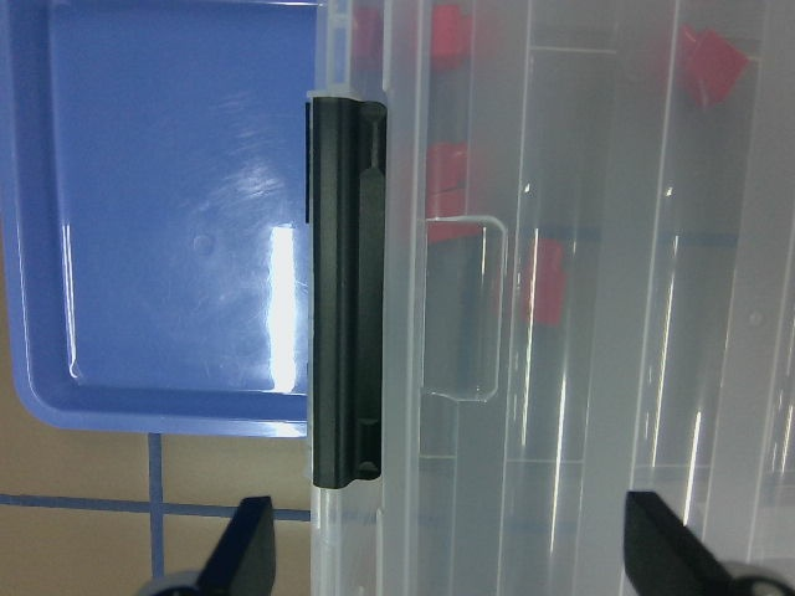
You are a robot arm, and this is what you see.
- Any idea how wide the red block at (713,65) is? Roughly is fine.
- 2 inches.
